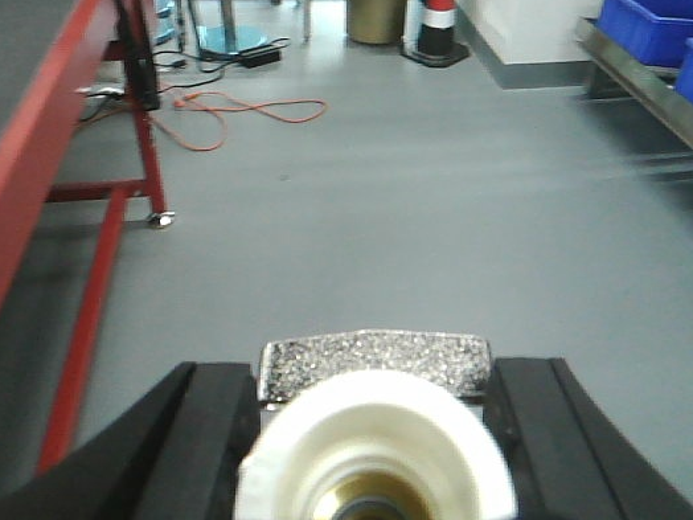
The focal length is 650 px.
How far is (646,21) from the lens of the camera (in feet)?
6.659

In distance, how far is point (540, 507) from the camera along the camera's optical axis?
89 millimetres

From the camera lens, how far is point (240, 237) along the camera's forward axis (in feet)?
6.285

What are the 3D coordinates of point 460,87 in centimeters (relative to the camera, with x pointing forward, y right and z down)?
(265.5, 47.3, -71.1)

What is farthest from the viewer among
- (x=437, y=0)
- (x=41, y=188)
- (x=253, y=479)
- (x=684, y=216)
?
(x=437, y=0)

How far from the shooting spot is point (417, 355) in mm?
212

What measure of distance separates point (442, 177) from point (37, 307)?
1262 mm

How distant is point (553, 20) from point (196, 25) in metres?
1.453

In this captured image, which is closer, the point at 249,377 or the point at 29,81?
the point at 249,377

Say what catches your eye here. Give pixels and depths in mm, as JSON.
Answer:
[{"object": "valve", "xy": [376, 424], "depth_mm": 119}]

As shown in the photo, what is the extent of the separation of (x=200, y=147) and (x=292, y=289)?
775mm

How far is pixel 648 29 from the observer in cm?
202.9

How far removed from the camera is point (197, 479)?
98mm

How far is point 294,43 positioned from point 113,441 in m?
3.016

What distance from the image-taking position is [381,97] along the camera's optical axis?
2573 millimetres

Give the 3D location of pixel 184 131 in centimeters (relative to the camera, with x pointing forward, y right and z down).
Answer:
(233.7, -58.1, -46.1)

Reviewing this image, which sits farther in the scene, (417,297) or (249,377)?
(417,297)

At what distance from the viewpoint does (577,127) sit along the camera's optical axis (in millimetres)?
2442
